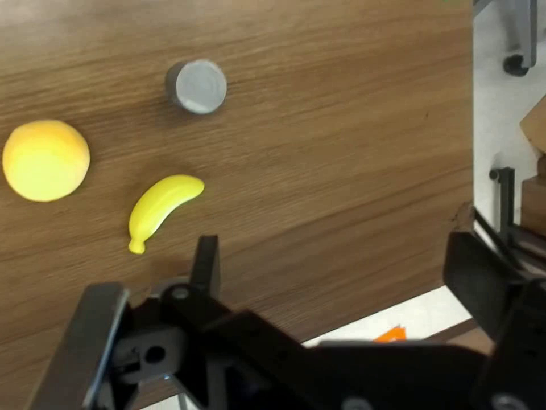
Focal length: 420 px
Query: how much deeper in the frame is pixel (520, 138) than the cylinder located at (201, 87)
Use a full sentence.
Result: The extra depth of pixel (520, 138) over the cylinder located at (201, 87) is 119.0 cm.
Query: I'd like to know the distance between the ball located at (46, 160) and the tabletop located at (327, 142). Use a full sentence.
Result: The straight-line distance between the ball located at (46, 160) and the tabletop located at (327, 142) is 27.7 cm.
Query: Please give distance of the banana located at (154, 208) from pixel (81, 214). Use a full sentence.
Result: Going straight from the banana located at (154, 208) to pixel (81, 214) covers 7.4 cm.
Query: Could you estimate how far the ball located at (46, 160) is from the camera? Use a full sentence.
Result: In this image, the depth of the ball located at (46, 160) is roughly 32.4 cm.
